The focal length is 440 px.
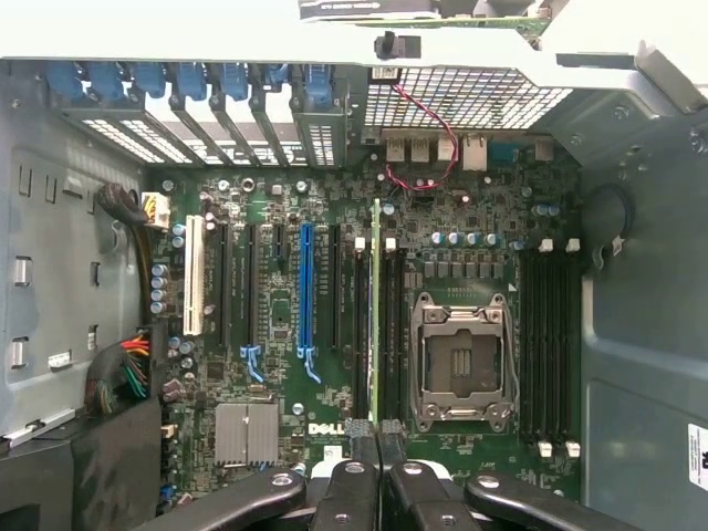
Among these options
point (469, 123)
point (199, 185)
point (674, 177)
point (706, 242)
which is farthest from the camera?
point (199, 185)

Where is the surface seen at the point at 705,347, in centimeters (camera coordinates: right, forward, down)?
(17.5, 21.4, 3.8)

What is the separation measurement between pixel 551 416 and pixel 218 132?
0.30 meters

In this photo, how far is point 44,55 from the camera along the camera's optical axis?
176mm

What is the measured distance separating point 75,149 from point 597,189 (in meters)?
0.34

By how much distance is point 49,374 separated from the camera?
8.80 inches

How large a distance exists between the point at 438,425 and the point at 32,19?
327 millimetres

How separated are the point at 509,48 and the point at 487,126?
11.4 centimetres

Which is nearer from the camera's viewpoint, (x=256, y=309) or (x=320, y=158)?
(x=320, y=158)

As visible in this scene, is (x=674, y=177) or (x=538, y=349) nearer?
(x=674, y=177)

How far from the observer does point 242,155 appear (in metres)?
0.30

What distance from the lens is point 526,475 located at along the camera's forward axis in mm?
324

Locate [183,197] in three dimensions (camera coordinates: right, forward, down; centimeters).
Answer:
(-12.8, 32.6, -5.5)

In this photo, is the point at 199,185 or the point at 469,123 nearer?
the point at 469,123

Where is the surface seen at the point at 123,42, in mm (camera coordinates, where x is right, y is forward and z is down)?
(-94, 177, -94)

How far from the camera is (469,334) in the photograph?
32.3 centimetres

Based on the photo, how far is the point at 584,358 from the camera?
323 mm

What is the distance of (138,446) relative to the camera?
0.27m

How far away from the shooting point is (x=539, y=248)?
32.0cm

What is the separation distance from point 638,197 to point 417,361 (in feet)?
0.59

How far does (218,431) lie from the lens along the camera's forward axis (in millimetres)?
310

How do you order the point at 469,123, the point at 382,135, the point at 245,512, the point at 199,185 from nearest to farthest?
the point at 245,512, the point at 469,123, the point at 382,135, the point at 199,185

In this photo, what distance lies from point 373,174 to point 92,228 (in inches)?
7.55
